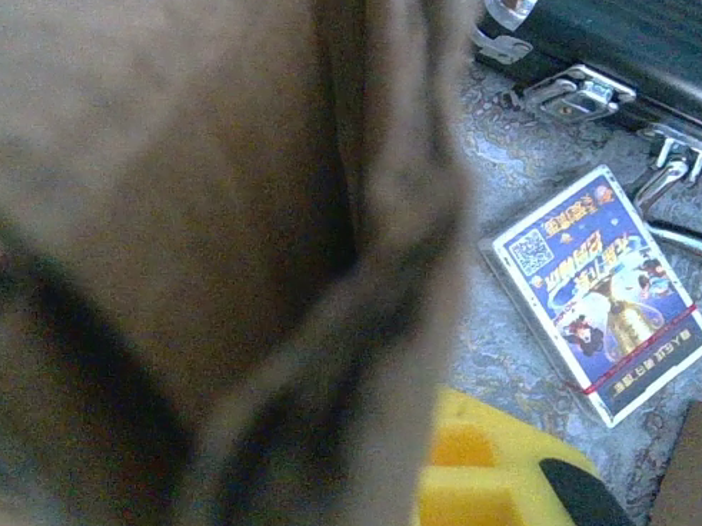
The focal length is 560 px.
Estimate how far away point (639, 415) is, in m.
0.240
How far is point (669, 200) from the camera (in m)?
0.248
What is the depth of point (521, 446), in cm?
6.6
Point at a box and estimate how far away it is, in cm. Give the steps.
Position in the image: (584, 269)
Endpoints: (541, 205), (661, 386)
Size in the image = √((661 - 541)² + (386 - 205)²) = 217 px
Physical size ≈ 8.8 cm
Distance from the camera = focal length · physical size / size in the image = 560 · 8.8 / 217 = 22.7 cm
